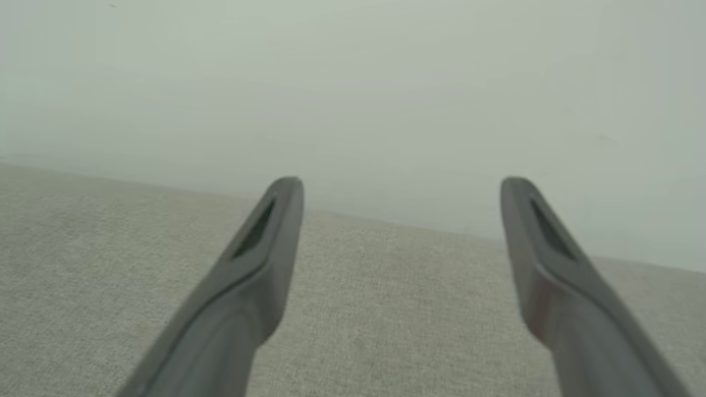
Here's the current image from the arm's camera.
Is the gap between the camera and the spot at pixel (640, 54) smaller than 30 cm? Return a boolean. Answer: False
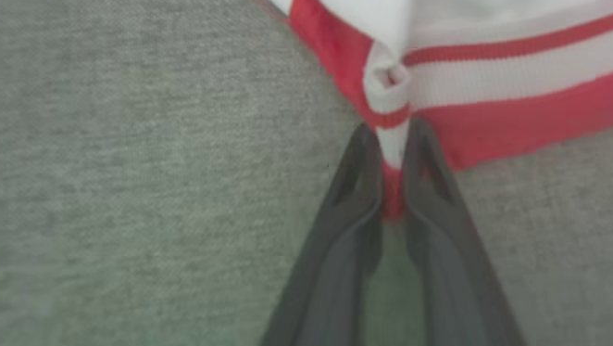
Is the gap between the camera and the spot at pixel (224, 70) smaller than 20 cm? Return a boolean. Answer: True
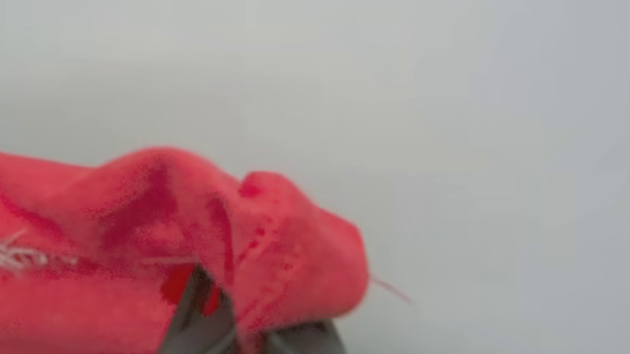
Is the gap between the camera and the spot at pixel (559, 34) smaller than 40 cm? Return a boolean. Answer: False
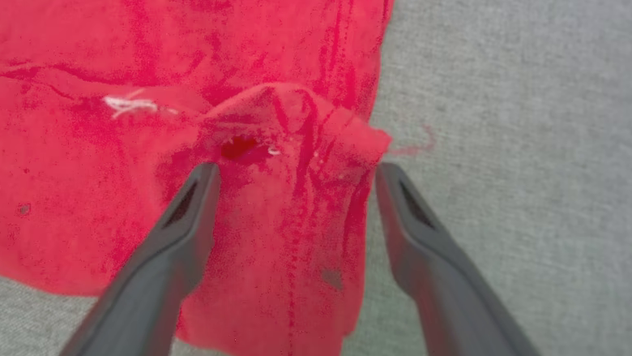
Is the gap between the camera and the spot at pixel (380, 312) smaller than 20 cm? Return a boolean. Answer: True
